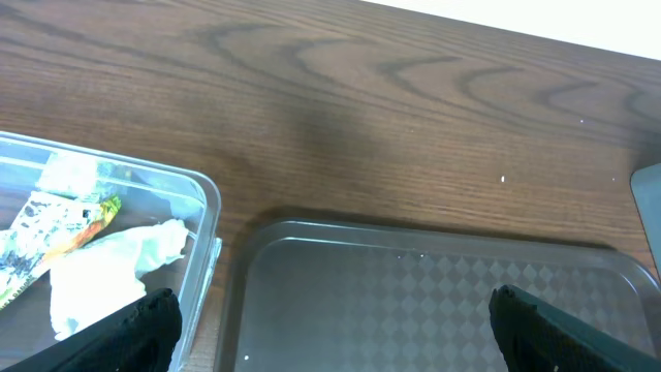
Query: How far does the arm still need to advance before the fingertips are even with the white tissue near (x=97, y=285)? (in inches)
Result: 4
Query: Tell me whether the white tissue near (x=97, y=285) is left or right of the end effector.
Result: left
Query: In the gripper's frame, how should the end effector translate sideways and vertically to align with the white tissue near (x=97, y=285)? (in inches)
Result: left 6 / down 4
